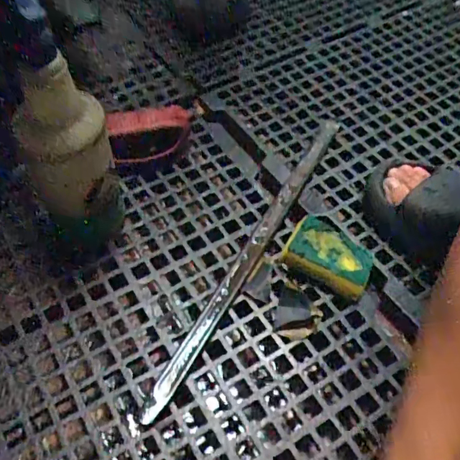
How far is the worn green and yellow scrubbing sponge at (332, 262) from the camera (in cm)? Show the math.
Edge pixels: (290, 236), (369, 280)
Actual size ≈ 10.4 cm
Size in the image = √((369 - 290)² + (280 - 236)²) = 90 px
Focal length ≈ 490 px
Depth = focal length × actual size / size in the image = 490 × 10.4 / 90 = 56.6 cm
